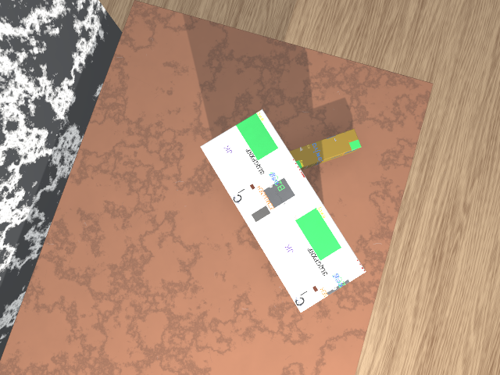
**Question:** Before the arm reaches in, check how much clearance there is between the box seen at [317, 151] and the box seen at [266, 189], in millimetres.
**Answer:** 7 millimeters

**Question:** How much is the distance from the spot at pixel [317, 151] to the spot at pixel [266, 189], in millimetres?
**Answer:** 179 millimeters

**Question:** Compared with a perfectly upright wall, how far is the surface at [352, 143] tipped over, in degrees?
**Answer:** 90°

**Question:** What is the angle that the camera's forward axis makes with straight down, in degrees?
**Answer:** 6°

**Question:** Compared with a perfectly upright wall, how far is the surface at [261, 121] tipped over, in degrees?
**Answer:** 90°

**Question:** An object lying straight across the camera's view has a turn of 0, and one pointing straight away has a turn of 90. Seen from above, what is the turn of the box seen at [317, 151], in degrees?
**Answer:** 19°

